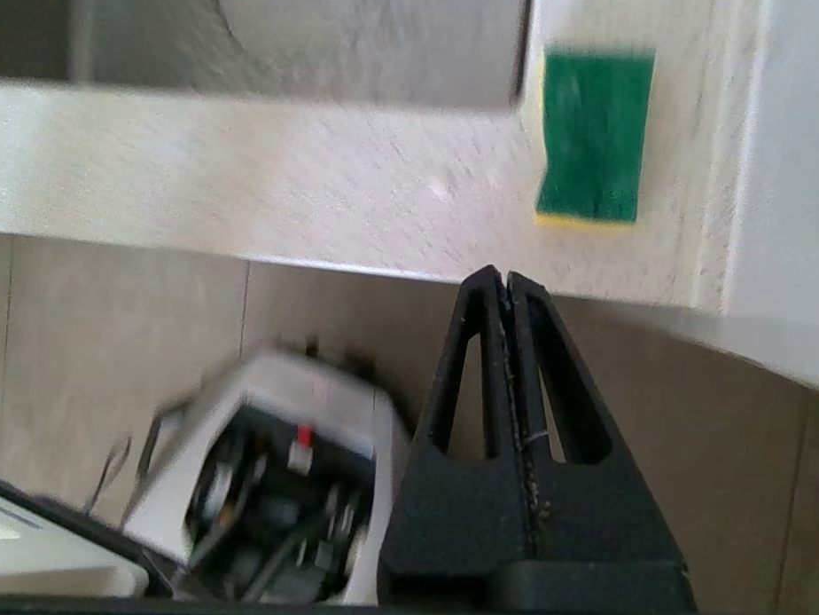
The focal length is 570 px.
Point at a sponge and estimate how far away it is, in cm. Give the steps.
Pixel: (598, 82)
Edge pixels: (588, 220), (600, 53)
Apparent span = √((600 − 588)² + (220 − 53)²) = 167 px
True span ≈ 9.8 cm
Depth = focal length × true span / apparent span = 570 × 9.8 / 167 = 33.4 cm
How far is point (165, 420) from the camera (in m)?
1.179
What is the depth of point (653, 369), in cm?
136.7
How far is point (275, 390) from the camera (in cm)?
113.9
